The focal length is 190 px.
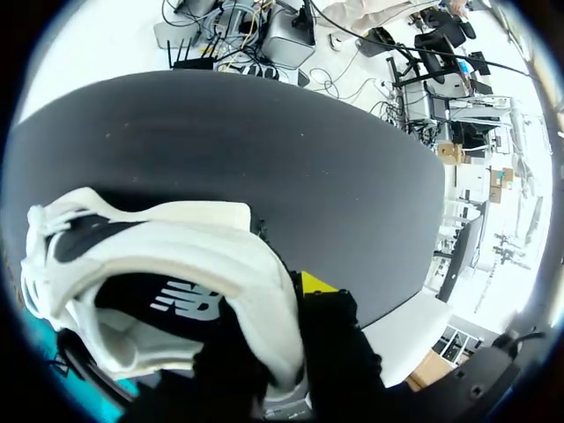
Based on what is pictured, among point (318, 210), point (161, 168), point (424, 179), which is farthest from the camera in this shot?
point (424, 179)

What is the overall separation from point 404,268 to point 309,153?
0.33 m

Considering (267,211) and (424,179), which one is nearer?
(267,211)

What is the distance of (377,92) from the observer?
3.890ft

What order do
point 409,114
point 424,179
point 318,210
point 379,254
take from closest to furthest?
point 318,210 → point 379,254 → point 424,179 → point 409,114

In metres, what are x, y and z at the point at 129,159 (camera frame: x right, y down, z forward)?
(-0.150, -0.046, 0.127)

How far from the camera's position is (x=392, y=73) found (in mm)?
1236

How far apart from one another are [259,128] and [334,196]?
0.387 feet

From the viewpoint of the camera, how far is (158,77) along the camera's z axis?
121 mm

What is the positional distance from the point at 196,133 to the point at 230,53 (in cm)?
81.9

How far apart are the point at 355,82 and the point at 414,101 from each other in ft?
2.02

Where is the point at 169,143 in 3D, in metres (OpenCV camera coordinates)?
(-0.109, -0.060, 0.142)

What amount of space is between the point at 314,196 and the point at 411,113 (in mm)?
1669

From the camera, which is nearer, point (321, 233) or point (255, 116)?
point (255, 116)

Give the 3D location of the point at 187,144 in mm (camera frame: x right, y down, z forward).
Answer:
(-93, -58, 149)

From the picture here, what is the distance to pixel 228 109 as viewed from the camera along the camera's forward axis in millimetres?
159

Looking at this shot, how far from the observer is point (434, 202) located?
0.36 metres

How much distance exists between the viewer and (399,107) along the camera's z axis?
1302mm

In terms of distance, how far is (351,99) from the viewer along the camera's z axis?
1.10 meters

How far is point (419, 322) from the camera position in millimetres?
288

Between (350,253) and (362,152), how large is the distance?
14.2 cm

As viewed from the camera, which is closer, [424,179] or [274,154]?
[274,154]

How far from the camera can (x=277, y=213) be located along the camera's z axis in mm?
195
